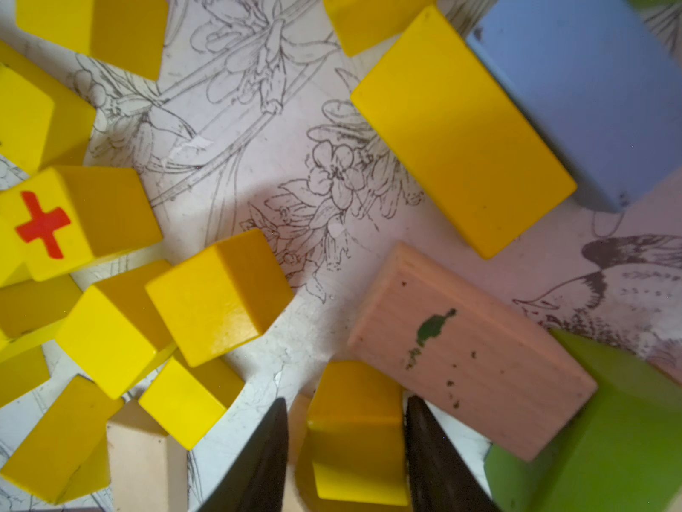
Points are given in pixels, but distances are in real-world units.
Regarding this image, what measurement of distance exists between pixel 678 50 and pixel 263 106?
0.404 feet

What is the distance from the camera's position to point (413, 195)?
0.323 ft

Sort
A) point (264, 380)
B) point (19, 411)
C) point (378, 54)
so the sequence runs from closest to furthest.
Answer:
1. point (378, 54)
2. point (264, 380)
3. point (19, 411)

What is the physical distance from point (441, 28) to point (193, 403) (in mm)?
147

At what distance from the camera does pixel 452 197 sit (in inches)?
3.24

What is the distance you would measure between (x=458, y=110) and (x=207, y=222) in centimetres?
9.6

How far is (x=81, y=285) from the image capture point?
0.441 feet

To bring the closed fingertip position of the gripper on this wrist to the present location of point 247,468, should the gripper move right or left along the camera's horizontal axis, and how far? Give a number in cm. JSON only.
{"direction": "left", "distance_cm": 2.4}

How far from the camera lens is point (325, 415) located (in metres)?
0.092

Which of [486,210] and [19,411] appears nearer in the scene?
[486,210]

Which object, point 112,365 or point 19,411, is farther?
point 19,411

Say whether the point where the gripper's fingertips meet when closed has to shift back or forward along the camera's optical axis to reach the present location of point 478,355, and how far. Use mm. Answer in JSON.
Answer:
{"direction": "back", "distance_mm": 19}

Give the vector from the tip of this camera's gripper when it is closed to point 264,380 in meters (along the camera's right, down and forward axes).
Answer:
(-0.036, 0.002, 0.032)

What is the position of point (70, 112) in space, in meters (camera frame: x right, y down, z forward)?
(-0.098, -0.048, 0.105)

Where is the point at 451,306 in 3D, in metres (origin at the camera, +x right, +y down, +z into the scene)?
(0.029, 0.012, 0.076)

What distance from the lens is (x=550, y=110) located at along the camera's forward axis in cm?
7.3

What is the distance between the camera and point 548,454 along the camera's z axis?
0.083 meters

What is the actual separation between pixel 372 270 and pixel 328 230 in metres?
0.021

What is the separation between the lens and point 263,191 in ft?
0.355

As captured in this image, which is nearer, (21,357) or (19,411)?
(21,357)

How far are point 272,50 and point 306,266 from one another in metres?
0.070

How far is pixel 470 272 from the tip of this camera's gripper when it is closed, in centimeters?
6.2

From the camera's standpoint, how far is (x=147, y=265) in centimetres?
11.3

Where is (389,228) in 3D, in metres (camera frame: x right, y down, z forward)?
(0.017, -0.009, 0.102)

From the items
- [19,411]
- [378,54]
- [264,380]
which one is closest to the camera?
[378,54]

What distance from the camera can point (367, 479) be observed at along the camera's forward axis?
9.2 centimetres
